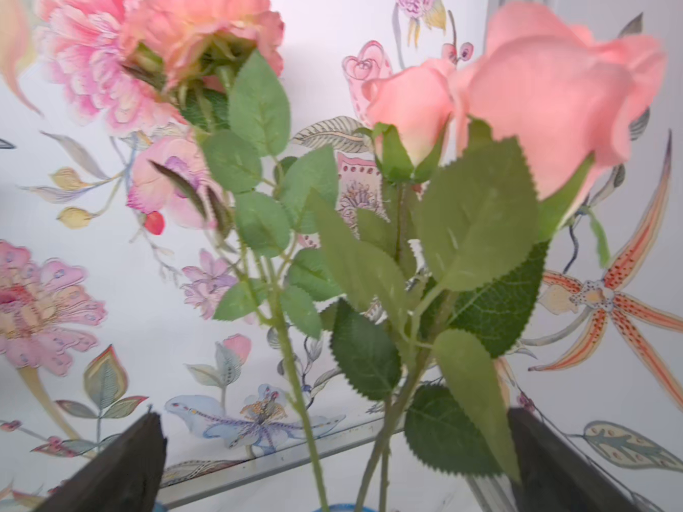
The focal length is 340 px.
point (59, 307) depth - 32 centimeters.
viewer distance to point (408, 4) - 29 centimeters.
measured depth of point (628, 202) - 26 centimeters.
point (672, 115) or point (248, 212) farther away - Point (672, 115).
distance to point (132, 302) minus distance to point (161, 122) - 6 centimeters.
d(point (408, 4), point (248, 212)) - 24 centimeters.
